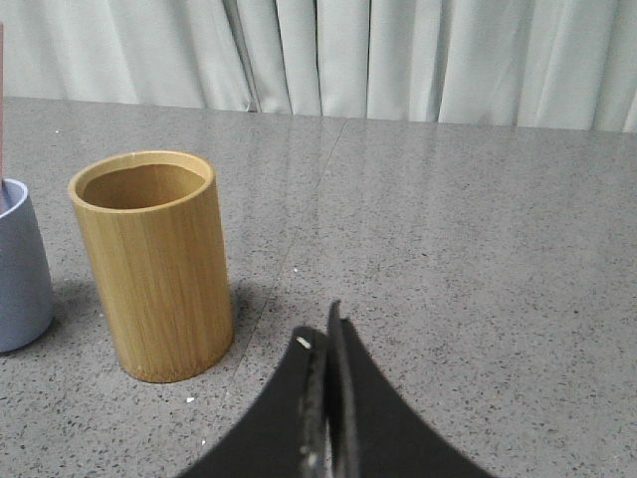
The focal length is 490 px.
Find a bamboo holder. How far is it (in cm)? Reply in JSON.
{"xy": [149, 281], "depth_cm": 28.0}
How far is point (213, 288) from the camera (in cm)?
30.9
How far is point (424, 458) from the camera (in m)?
0.06
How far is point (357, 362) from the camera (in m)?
0.09
